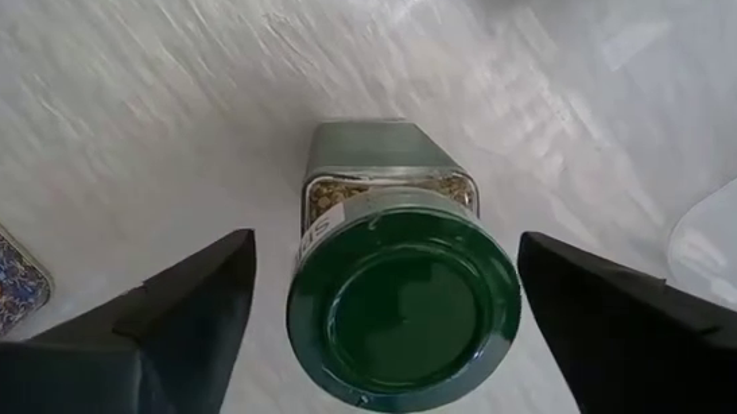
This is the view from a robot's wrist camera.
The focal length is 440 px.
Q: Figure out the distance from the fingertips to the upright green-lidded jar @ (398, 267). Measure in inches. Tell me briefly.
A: 1.2 in, roughly.
